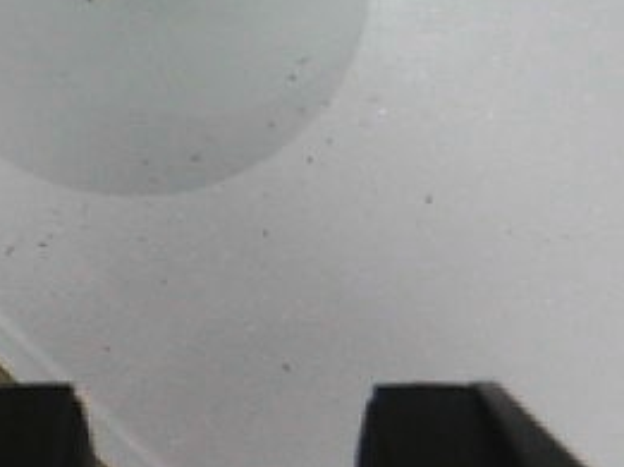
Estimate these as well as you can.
- does point (x=273, y=314) sit further than 0.1 m away from the lens
- Yes
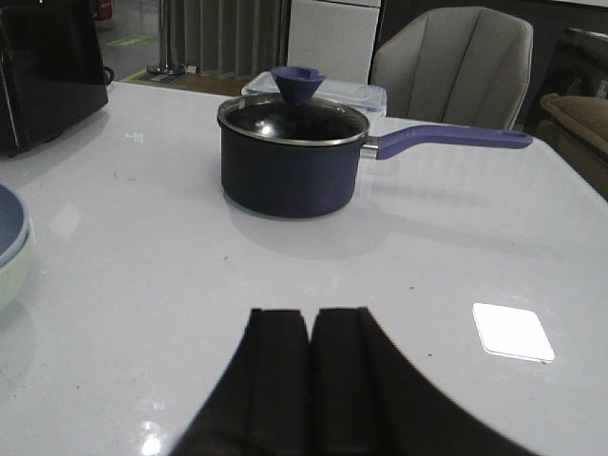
- does point (x=544, y=169) sit further than 0.4 m away from the lens
- Yes
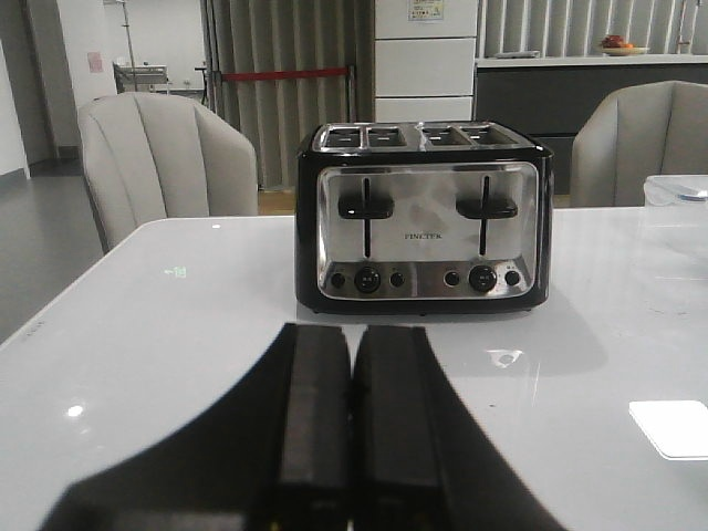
- does point (x=242, y=178) sit further than 0.9 m away from the lens
- Yes
